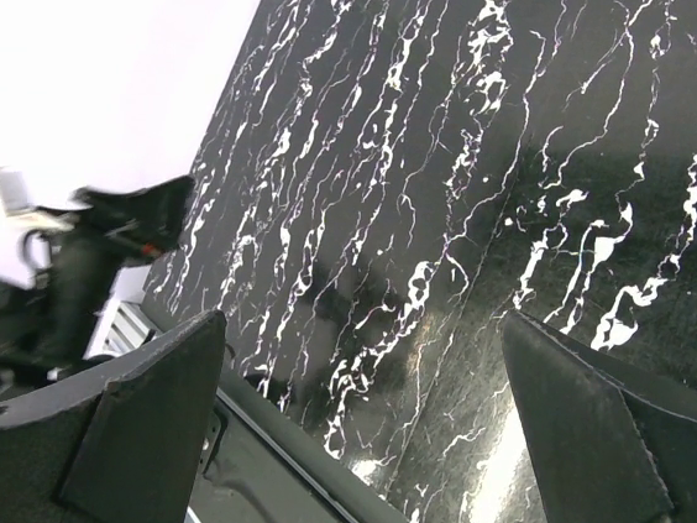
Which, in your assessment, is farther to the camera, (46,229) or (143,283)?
(143,283)

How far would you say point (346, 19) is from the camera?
2.088 feet

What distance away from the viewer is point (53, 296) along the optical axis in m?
0.42

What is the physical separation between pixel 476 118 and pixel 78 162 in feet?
2.04

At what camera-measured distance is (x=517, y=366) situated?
0.13m

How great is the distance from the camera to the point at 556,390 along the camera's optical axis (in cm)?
10.6

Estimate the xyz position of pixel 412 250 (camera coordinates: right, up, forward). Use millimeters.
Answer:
(60, 11, 458)

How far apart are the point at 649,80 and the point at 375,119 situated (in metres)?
0.28

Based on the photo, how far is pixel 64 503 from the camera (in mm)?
73

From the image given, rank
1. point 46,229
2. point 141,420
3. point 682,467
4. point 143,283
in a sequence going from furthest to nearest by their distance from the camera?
point 143,283
point 46,229
point 141,420
point 682,467

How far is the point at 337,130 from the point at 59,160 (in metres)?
0.45

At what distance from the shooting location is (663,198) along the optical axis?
32.2 cm

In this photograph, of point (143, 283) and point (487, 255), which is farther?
point (143, 283)

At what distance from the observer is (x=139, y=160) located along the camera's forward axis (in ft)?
2.67

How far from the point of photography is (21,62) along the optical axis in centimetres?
68.3

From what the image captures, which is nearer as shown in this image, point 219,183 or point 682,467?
point 682,467

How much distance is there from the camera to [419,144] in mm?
488

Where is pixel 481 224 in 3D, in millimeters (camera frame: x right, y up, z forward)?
(115, 32, 414)

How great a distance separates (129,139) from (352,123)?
1.407ft

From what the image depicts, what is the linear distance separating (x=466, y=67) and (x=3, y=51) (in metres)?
0.62

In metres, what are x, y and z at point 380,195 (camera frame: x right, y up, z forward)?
(0.033, 0.068, 0.506)

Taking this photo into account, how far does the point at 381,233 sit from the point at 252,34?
1.683 feet

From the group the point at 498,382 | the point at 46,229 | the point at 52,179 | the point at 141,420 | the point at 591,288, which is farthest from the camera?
the point at 52,179
